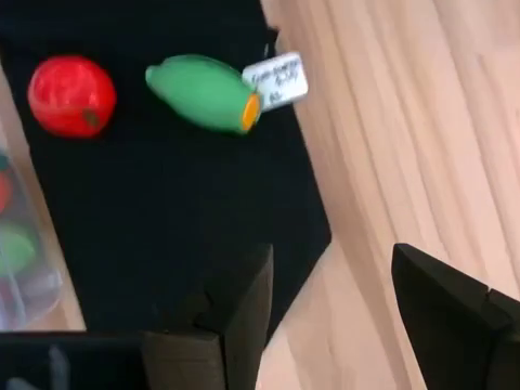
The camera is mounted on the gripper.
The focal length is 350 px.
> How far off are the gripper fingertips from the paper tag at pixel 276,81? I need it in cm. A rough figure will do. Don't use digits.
Twenty-two centimetres
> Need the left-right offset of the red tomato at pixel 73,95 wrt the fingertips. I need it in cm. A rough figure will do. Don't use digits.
Eighteen centimetres to the left
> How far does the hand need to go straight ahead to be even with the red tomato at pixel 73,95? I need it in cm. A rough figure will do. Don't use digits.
Seventeen centimetres
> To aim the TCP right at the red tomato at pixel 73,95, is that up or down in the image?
Up
